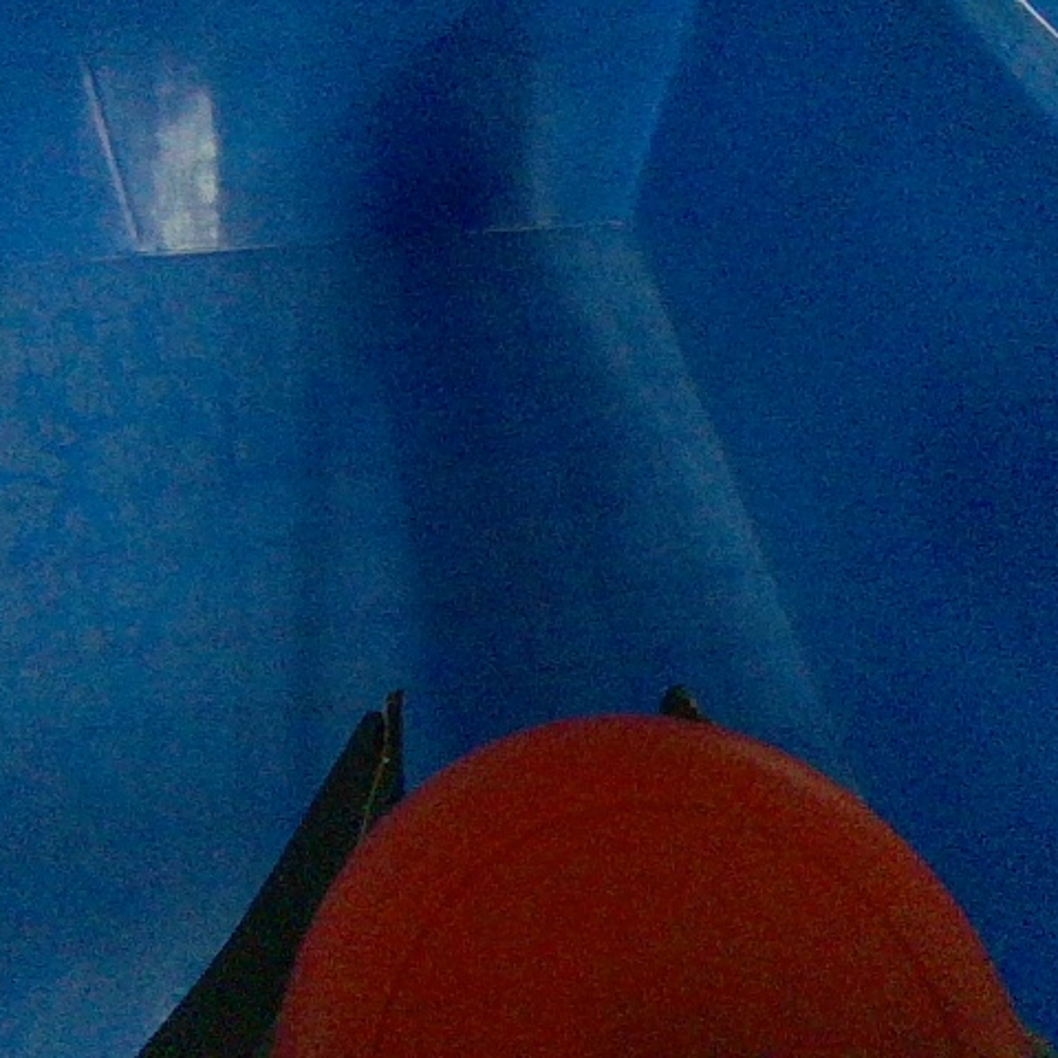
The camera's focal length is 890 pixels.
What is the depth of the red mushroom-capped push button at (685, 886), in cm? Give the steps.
Actual span ≈ 4.5 cm
Edge pixels: (331, 886), (942, 886)
Span in the image = 942 − 331 = 611 px
Depth = focal length × actual span / span in the image = 890 × 4.5 / 611 = 6.6 cm
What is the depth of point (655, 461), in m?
0.347
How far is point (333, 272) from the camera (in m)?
0.396
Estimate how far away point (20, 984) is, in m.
0.247
